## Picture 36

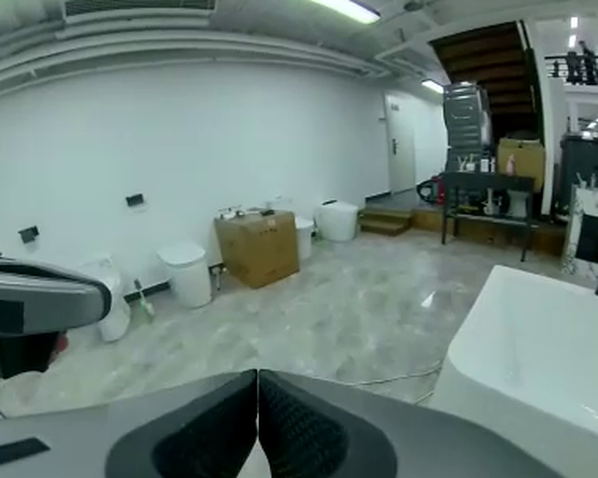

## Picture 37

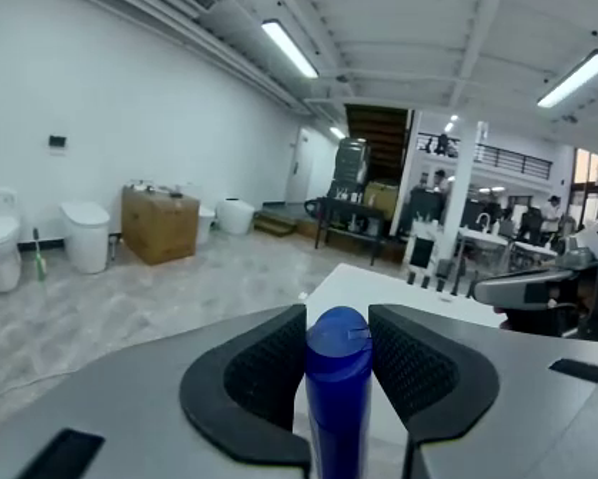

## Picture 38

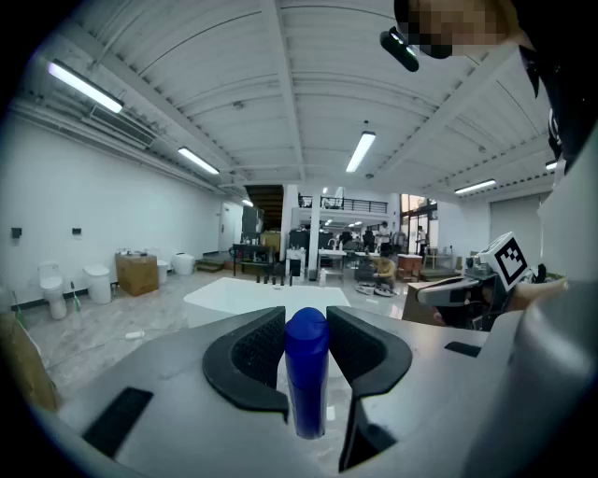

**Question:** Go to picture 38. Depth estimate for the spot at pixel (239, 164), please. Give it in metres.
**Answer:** Around 3.20m

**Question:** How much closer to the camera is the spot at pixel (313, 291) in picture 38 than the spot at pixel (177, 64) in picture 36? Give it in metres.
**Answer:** 0.60m

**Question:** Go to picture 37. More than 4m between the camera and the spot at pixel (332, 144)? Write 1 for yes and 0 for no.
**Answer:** 1

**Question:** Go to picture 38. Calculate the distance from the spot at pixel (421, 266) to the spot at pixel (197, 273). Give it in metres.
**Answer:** Around 6.19m

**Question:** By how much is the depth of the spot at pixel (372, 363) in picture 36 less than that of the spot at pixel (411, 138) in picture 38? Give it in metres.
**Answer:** 0.44m

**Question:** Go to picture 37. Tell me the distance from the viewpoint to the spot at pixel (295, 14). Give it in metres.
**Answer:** Around 1.63m

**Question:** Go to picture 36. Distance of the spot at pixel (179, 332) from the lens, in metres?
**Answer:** Around 1.66m

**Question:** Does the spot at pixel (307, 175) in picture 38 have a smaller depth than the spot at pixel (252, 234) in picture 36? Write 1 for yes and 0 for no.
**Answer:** 0

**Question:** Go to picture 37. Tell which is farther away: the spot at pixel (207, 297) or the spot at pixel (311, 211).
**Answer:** The spot at pixel (311, 211)

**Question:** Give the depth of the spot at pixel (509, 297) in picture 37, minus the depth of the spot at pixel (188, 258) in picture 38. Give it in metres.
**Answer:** -2.88m

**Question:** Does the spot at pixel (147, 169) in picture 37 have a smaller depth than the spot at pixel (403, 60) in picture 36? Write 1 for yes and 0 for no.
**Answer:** 1

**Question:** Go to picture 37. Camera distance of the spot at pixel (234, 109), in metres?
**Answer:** Around 3.12m

